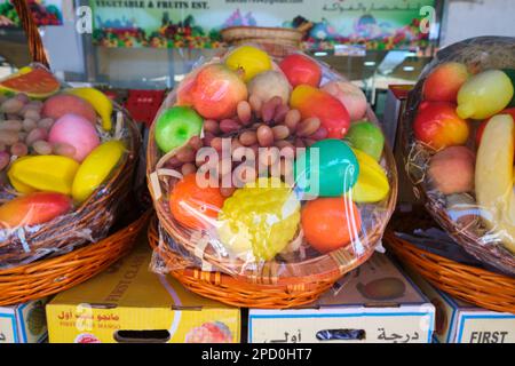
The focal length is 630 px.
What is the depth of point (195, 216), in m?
0.845
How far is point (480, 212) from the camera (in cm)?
86.1
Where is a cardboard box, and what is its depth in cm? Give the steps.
Pixel: (139, 309)
Opposite edges: (49, 304), (239, 316)
Size in pixels = √((239 - 49)² + (316 - 304)²) = 190 px
Physical size ≈ 27.2 cm
Distance = focal length × physical size / size in pixels = 630 × 27.2 / 190 = 90.2 cm
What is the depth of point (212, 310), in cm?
88.1
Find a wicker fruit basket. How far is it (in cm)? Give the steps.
Pixel: (295, 246)
Opposite edges: (147, 157), (375, 244)
Size in pixels = √((375 - 147)² + (244 - 157)²) = 244 px
Physical size ≈ 33.1 cm
Distance = focal length × physical size / size in pixels = 630 × 33.1 / 244 = 85.5 cm
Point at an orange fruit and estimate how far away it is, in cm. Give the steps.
Pixel: (330, 223)
Opposite edges: (302, 228), (359, 217)
Size in pixels = √((359 - 302)² + (228 - 217)²) = 58 px
Physical size ≈ 7.8 cm
Distance = focal length × physical size / size in pixels = 630 × 7.8 / 58 = 84.7 cm
